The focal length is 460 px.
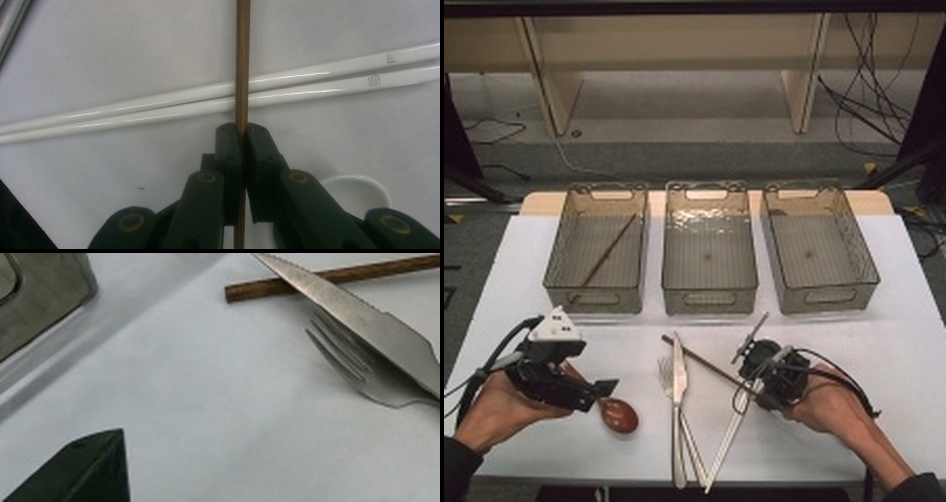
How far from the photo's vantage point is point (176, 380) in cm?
21.8

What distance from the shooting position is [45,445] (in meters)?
0.204

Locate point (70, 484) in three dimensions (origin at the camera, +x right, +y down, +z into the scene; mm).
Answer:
(-25, 18, 77)

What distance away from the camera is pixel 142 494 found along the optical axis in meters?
0.192

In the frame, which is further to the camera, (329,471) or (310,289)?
(310,289)

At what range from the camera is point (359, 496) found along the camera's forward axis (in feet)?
0.614

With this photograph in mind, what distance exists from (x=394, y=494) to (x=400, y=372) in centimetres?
5.9

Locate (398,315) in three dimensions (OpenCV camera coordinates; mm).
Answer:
(93, -32, 233)

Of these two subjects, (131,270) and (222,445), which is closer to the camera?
(222,445)

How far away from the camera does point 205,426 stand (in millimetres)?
206

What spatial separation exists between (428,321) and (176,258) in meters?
0.137

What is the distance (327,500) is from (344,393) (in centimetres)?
5.3

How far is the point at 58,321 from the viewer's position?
233mm

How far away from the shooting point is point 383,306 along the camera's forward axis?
236 mm

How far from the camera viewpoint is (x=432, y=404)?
20.6 cm

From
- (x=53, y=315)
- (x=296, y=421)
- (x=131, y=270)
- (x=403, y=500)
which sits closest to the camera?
(x=403, y=500)

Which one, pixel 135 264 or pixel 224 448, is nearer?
pixel 224 448

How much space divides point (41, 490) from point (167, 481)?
122mm

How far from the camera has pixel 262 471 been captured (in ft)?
0.639

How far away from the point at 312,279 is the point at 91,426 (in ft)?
0.406

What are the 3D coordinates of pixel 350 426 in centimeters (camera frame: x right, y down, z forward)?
(6.0, 2.3, 20.3)

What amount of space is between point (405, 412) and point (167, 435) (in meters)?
0.110

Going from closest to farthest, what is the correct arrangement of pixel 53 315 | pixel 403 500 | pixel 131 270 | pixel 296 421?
1. pixel 403 500
2. pixel 296 421
3. pixel 53 315
4. pixel 131 270
